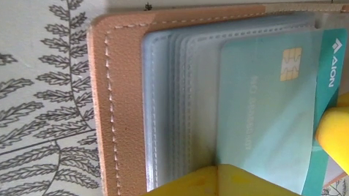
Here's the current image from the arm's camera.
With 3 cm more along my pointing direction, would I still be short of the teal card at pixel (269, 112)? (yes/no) no
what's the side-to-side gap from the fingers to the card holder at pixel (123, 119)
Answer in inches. left: 1.0
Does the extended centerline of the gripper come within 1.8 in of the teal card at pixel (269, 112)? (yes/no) yes
